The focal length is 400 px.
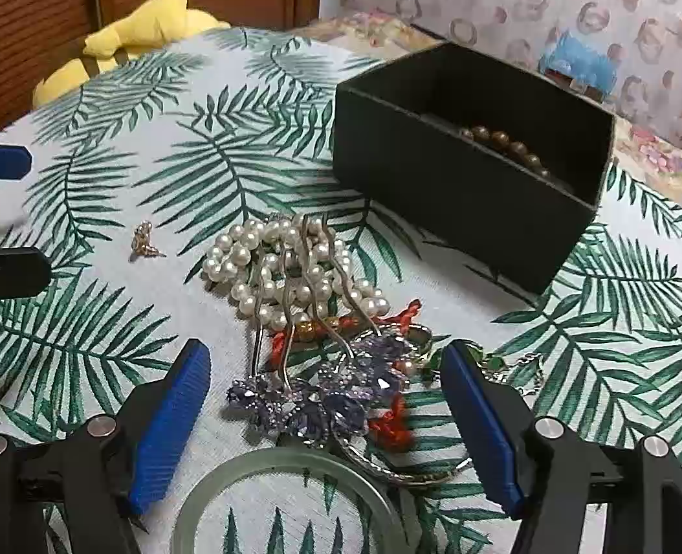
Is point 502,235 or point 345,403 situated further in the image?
point 502,235

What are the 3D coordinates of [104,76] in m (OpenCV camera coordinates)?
(-0.228, -0.190, 0.300)

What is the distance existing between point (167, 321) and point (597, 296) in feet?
0.68

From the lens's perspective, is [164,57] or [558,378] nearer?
[558,378]

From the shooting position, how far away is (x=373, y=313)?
155 millimetres

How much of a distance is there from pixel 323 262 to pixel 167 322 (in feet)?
0.23

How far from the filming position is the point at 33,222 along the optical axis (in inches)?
7.05

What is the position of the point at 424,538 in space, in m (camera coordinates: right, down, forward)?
(0.028, 0.087, 0.109)

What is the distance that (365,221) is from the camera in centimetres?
19.8

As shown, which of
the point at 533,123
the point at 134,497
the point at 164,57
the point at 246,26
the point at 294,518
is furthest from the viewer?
the point at 246,26

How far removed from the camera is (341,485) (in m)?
0.12

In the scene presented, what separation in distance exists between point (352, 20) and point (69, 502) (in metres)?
1.50

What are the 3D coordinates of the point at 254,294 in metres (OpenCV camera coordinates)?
(-0.035, 0.007, 0.162)

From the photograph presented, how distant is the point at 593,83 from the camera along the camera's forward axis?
4.567 feet

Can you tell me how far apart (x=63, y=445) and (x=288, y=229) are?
13.4 centimetres

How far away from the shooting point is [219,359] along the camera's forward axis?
146 millimetres

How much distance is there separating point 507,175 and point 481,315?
61 millimetres

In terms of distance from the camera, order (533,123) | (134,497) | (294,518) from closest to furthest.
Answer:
(134,497)
(294,518)
(533,123)

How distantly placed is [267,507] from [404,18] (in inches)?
90.49

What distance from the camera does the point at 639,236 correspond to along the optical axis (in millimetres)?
212

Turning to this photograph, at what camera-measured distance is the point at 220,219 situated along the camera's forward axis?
192 mm

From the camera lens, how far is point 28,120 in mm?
250

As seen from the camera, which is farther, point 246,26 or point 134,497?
point 246,26
